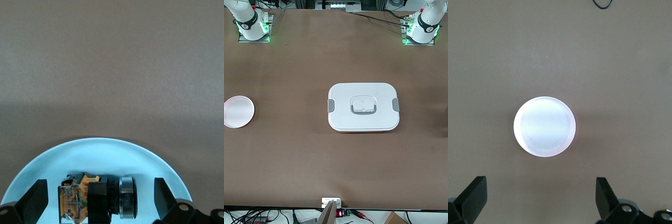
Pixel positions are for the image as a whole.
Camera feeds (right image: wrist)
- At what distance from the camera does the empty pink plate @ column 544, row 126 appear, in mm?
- 566 millimetres.
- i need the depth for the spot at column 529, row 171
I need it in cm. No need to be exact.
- 59 centimetres.
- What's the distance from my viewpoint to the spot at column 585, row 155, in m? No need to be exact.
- 0.59 metres.
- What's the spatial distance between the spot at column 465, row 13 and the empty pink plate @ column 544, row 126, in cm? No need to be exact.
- 39 centimetres.
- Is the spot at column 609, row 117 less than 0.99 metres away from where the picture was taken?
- Yes.
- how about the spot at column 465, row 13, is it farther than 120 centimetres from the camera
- No.
